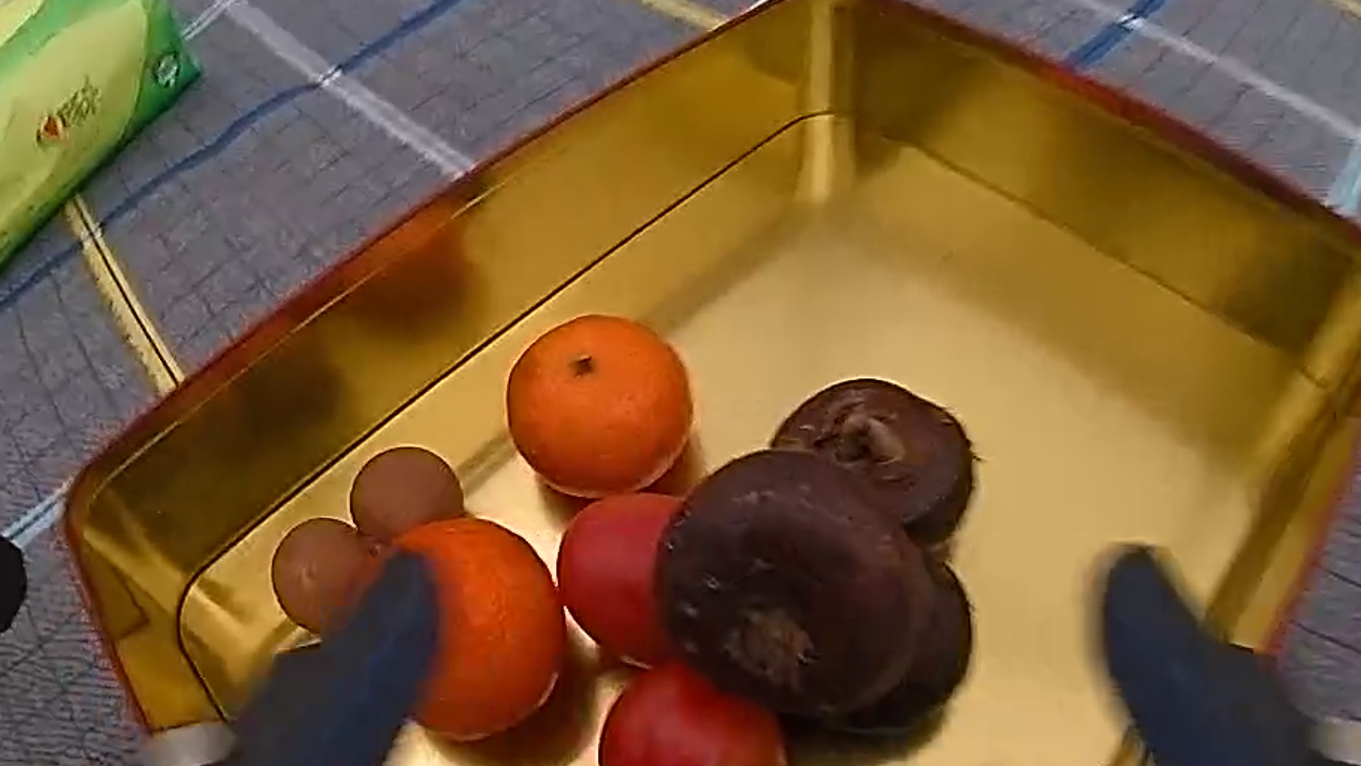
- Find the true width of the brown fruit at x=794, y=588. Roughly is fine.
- The brown fruit at x=794, y=588 measures 4 centimeters across.
